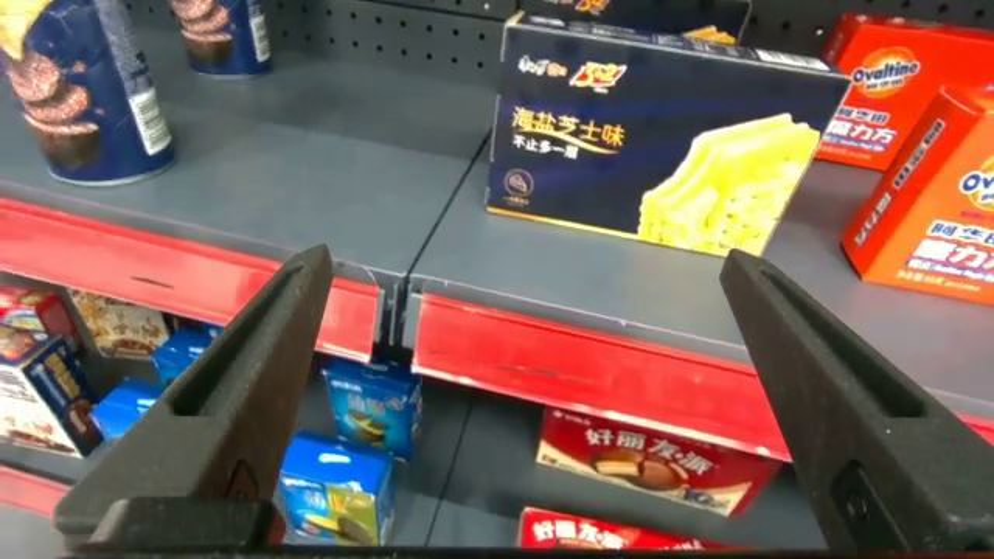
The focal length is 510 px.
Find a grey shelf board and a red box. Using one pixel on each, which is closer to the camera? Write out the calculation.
Grey shelf board: pixel (598, 281), depth ≈ 28.3 cm
Red box: pixel (709, 475), depth ≈ 61.0 cm
Compare the depths: 28.3 < 61.0
Answer: grey shelf board
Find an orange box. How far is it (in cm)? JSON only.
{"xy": [920, 232], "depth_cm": 28.4}
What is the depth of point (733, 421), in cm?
25.5
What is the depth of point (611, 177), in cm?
30.4
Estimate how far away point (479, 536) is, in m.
0.60
